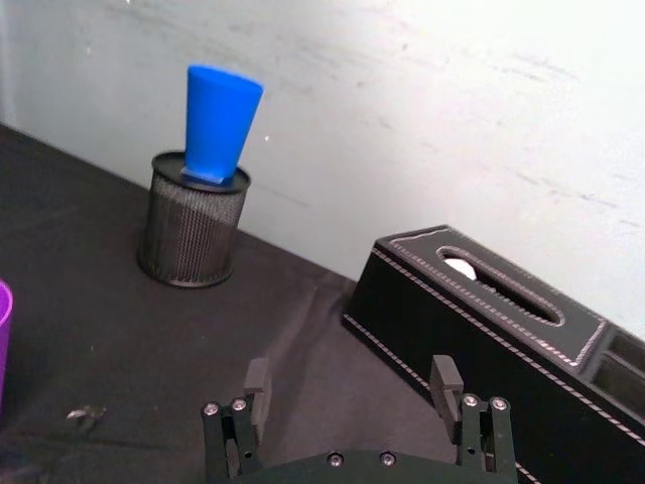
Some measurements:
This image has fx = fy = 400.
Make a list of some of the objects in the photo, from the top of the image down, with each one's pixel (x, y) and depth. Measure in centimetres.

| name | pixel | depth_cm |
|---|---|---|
| blue plastic cup | [223, 105] | 31.0 |
| black mesh pen holder | [190, 229] | 32.9 |
| black leather tissue box | [572, 380] | 24.7 |

